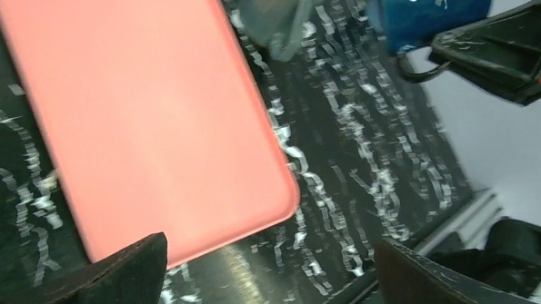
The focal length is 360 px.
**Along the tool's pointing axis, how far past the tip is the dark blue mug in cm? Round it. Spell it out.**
Twenty-two centimetres.

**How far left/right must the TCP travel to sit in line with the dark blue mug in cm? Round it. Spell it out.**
Eleven centimetres right.

